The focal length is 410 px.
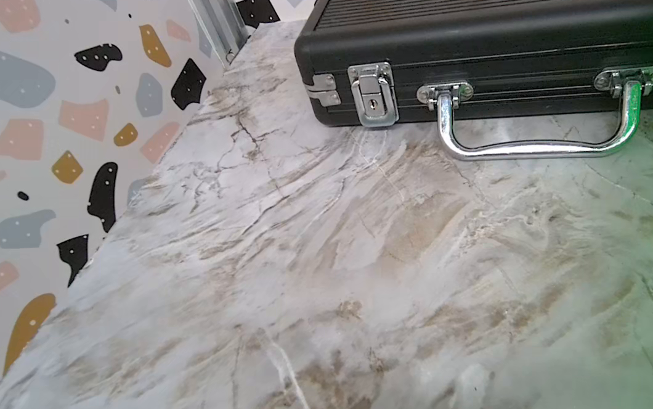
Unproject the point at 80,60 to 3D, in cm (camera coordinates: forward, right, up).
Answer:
(38.5, -20.0, 11.1)

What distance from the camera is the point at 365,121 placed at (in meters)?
0.287

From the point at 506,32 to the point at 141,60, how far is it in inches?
13.86

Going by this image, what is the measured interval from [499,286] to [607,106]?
0.437 ft

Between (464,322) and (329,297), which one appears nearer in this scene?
(464,322)

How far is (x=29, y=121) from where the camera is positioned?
1.142 ft

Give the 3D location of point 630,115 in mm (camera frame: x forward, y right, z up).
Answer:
(207, 168, 46)

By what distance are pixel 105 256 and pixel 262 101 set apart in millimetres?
163

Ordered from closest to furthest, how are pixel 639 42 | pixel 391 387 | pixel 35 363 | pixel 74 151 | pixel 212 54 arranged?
pixel 391 387 → pixel 639 42 → pixel 35 363 → pixel 74 151 → pixel 212 54

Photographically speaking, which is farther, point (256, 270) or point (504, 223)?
point (256, 270)

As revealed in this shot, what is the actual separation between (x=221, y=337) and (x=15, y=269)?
0.200m

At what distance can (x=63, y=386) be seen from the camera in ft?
0.775

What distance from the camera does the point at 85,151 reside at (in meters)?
0.385

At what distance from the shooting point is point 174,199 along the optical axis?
1.032 ft

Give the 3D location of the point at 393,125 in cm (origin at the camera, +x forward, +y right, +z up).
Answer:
(29.3, 5.0, 5.2)

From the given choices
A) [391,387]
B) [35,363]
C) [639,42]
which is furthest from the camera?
[35,363]

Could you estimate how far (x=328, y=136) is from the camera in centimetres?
30.9

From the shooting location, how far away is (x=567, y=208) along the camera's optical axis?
0.669 ft

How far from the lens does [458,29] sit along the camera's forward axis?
0.230m

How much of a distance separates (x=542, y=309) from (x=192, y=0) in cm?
46.6

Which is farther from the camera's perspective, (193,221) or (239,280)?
(193,221)

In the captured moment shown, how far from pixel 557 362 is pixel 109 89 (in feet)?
1.345

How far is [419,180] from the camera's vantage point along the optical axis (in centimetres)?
25.0
